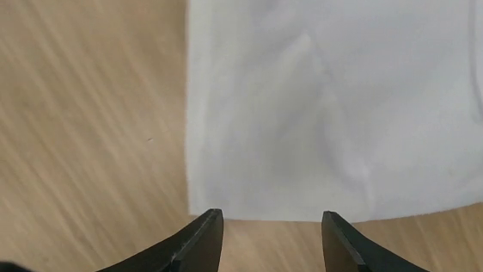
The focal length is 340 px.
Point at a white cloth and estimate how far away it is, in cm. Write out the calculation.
Position in the image: (335, 99)
Opposite edges: (187, 96), (482, 96)
Size in pixels = 482 - 187 = 295 px
Actual size ≈ 21.5 cm
Depth = focal length · actual size / size in pixels = 340 · 21.5 / 295 = 24.8 cm
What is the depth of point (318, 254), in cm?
26.5
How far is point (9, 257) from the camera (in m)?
0.247
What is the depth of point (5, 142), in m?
0.229
